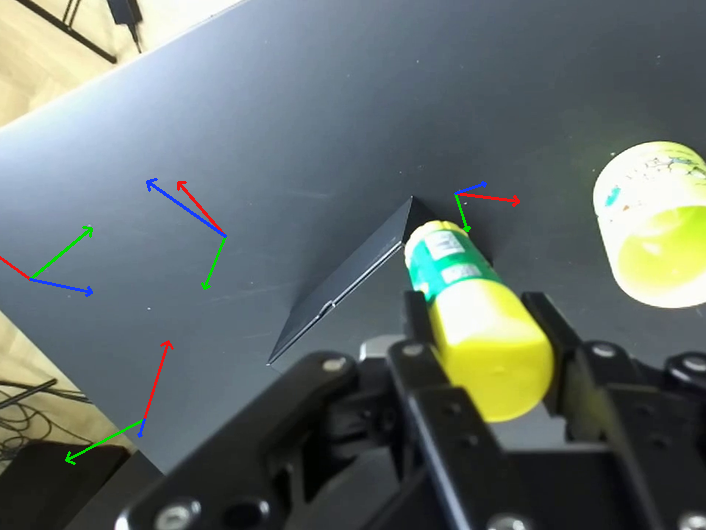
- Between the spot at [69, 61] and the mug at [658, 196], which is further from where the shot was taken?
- The spot at [69, 61].
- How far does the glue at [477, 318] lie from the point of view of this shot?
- 14.3 centimetres.
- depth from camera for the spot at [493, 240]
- 47.9 centimetres.
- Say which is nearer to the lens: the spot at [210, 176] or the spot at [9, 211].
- The spot at [210, 176].
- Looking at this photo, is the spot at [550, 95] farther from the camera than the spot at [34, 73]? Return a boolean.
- False
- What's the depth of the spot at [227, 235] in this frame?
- 54.5 centimetres.
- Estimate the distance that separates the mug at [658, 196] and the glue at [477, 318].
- 26.4 centimetres.
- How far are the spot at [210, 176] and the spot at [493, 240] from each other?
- 26.6 centimetres.
